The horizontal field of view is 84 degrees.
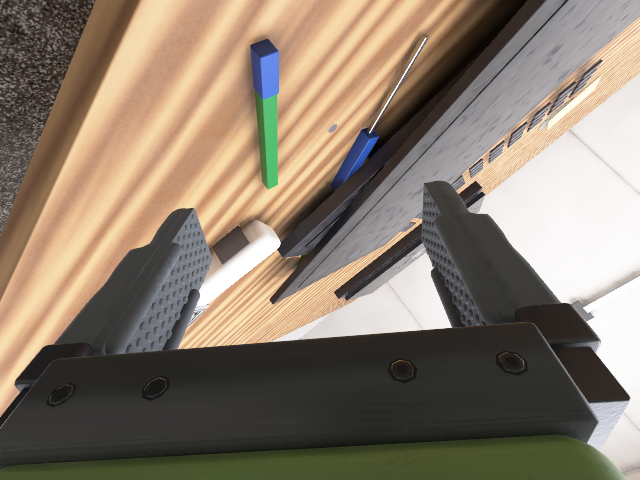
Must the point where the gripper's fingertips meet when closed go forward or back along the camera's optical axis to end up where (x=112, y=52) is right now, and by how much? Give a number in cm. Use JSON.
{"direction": "forward", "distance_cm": 10.7}

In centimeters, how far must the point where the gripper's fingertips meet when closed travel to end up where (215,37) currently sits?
23.0

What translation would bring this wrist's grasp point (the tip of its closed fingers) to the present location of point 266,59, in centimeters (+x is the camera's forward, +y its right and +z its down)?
(16.5, -4.4, -15.6)

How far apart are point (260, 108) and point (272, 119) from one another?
0.067 ft

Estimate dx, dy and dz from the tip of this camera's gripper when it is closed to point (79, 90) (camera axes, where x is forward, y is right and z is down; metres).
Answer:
(0.134, -0.192, -0.114)

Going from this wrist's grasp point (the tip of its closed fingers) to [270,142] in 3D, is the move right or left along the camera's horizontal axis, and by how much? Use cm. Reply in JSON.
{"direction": "left", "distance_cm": 5.6}

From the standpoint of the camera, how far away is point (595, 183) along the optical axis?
6.873ft

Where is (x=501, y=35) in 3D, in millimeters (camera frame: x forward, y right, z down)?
(440, 226, -255)

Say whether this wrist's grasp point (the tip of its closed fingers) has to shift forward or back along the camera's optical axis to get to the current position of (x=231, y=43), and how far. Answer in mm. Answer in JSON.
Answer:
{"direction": "forward", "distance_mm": 154}

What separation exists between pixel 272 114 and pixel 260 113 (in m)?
0.013

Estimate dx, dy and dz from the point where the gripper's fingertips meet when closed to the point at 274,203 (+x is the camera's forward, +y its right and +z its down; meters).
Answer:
(0.453, -0.074, -0.056)

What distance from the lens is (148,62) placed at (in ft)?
0.913

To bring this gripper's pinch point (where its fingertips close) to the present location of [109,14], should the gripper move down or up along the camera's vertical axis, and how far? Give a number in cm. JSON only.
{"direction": "up", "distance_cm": 15.9}

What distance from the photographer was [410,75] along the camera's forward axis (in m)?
0.527

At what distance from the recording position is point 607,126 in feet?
6.728

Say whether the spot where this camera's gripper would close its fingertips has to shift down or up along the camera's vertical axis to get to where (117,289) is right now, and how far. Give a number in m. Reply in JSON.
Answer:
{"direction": "down", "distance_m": 0.022}

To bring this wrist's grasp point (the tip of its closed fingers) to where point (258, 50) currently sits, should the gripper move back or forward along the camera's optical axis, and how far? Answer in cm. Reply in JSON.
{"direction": "forward", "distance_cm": 16.3}

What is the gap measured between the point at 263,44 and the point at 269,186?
21.7 centimetres

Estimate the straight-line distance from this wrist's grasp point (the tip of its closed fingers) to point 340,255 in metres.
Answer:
0.757

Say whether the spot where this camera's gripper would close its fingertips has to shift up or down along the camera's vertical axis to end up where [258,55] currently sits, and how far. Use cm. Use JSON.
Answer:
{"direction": "up", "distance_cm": 15.7}
